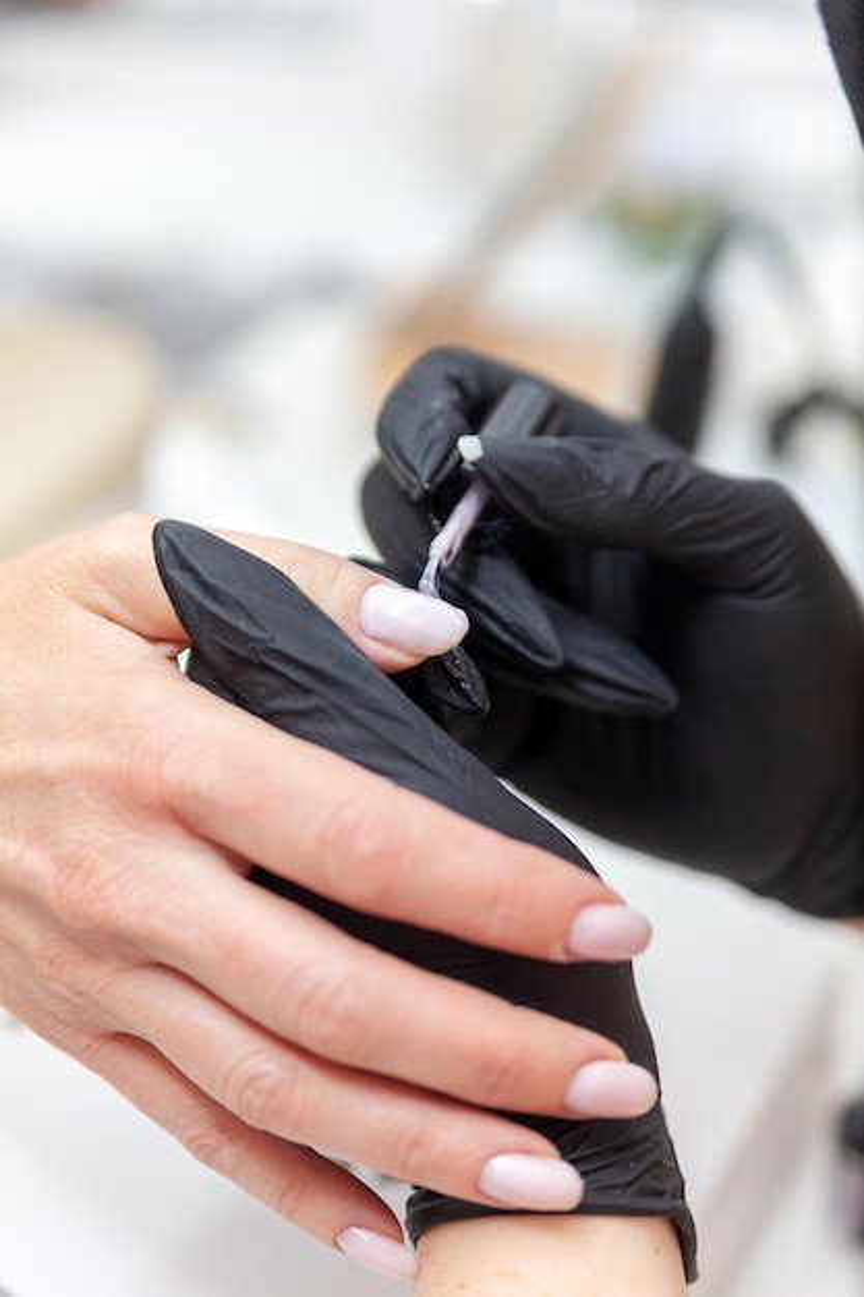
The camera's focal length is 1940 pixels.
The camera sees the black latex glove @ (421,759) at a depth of 33.8 cm.
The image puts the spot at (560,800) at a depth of 48.6 cm.
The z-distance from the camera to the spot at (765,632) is 44.9 cm.
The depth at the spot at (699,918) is 50.0 cm.
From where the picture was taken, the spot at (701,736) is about 46.6 cm away.
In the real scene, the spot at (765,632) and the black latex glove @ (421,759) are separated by 13.9 cm, point to point.
